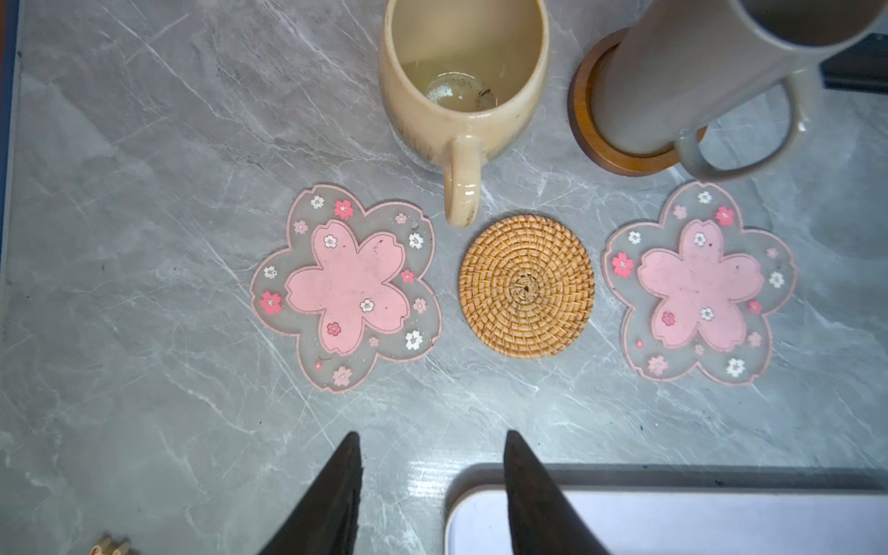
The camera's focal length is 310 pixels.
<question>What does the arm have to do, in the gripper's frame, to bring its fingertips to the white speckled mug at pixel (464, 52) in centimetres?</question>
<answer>2.1 to the right; 11.9 up; 20.0 forward</answer>
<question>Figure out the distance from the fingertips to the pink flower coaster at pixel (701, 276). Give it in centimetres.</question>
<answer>27.2</answer>
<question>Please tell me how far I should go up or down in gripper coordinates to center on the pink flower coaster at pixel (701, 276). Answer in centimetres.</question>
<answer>2.8 down</answer>
